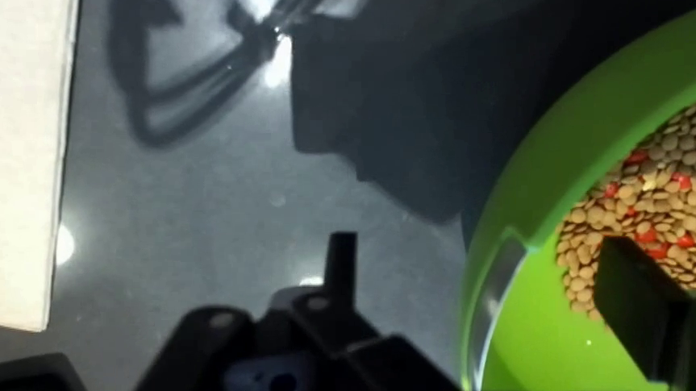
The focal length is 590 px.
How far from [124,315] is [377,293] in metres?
0.10

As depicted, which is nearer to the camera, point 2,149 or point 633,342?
point 633,342

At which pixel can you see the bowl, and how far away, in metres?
(577, 132), 0.131 metres

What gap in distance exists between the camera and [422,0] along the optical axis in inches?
7.32

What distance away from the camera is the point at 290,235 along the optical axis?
0.737 feet

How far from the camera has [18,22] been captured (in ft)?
0.63

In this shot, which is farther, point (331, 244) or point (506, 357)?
point (506, 357)

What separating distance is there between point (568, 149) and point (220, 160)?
0.410 feet

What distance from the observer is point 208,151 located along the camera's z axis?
0.21 m

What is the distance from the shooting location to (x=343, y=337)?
0.357 feet

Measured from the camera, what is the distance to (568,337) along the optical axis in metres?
0.22

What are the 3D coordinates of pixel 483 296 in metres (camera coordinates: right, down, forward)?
(0.031, 0.023, 0.134)

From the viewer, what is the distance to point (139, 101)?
0.666ft

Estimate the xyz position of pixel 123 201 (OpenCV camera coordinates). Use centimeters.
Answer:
(-8.1, 0.2, 22.0)

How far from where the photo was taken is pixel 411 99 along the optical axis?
7.89 inches

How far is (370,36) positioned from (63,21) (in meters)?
0.10

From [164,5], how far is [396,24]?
0.07 meters

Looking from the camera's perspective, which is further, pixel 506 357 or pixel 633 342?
pixel 506 357
